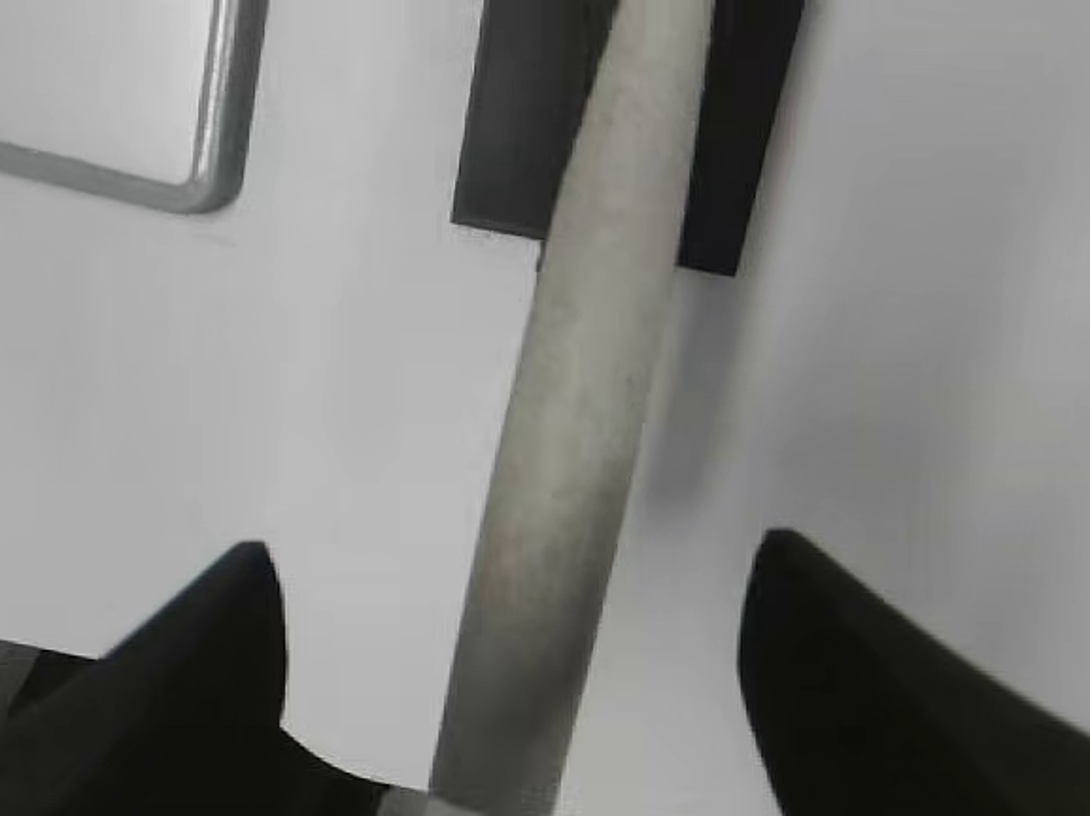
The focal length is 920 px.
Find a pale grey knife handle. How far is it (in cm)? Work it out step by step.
Position in the image: (569, 454)
Edges: (513, 388), (645, 419)
Apparent size = sqrt((645 - 513)**2 + (419 - 388)**2) = 136 px
Real size ~ 1.9 cm
Distance = focal length * real size / apparent size = 920 * 1.9 / 136 = 12.9 cm
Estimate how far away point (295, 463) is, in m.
0.284
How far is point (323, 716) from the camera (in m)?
0.308
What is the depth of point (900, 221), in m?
0.251
